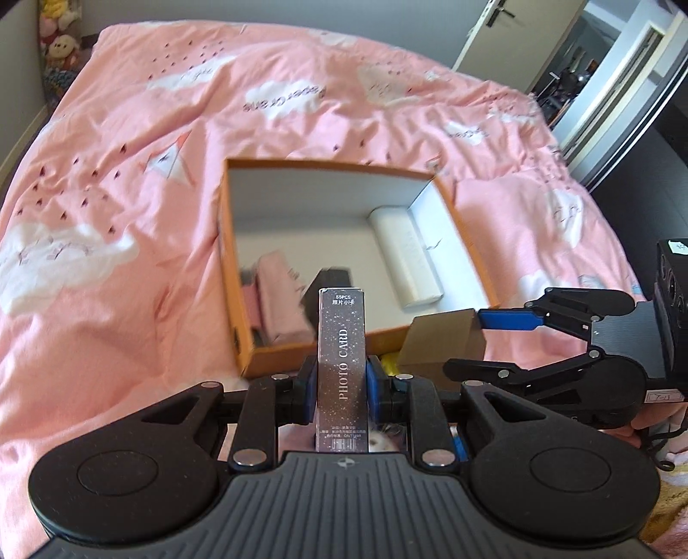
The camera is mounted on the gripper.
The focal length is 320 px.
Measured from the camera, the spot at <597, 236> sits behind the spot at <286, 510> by 53.9 cm.
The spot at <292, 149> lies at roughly 50.9 cm from the camera.
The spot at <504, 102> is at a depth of 89.9 cm.
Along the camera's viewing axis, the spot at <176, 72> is 51.4 cm out.
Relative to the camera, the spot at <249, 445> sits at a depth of 6.3 cm.
